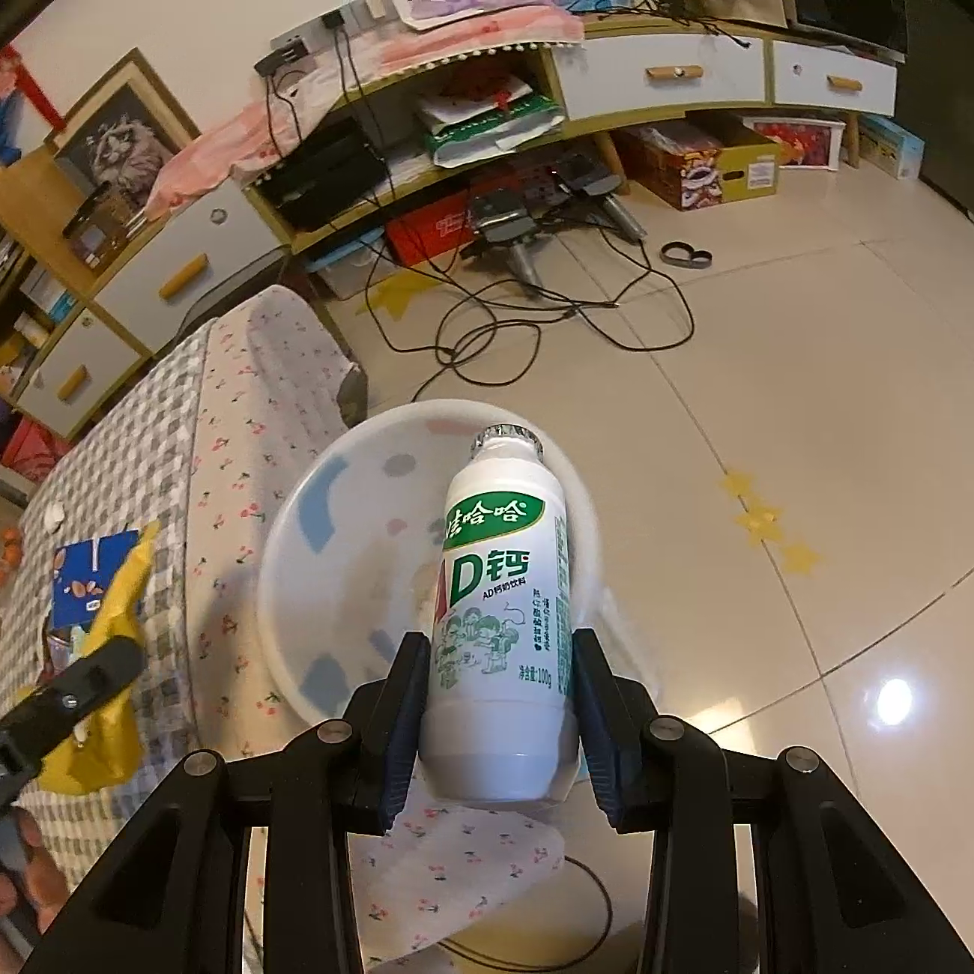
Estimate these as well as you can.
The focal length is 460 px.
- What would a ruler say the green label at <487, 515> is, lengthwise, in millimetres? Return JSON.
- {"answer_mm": 27}
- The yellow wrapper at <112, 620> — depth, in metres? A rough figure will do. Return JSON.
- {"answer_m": 0.13}
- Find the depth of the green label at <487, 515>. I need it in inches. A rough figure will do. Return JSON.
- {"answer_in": 5}
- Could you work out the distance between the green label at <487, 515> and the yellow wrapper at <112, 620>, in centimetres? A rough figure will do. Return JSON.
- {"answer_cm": 15}
